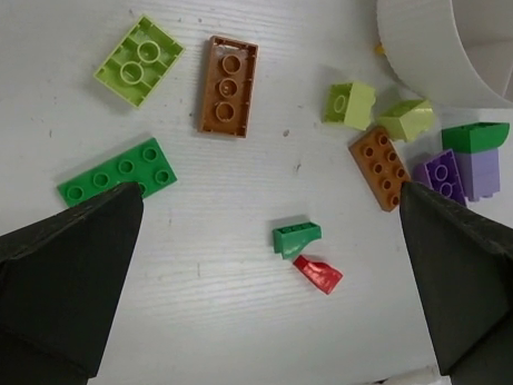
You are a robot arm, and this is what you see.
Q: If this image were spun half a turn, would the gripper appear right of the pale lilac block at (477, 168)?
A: Yes
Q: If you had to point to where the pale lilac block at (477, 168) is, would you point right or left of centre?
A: Right
